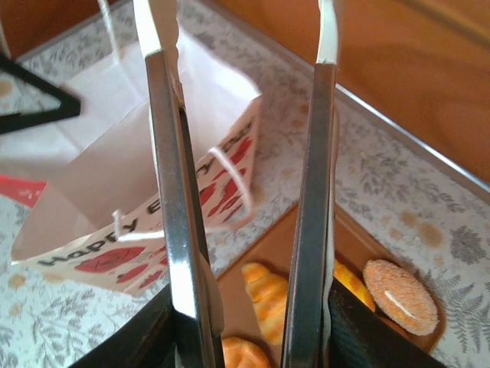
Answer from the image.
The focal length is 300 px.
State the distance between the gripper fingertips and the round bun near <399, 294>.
It measures 36.4 centimeters.
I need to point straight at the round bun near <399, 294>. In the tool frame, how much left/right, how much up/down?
Move 19.6 centimeters to the right and 22.6 centimeters down.
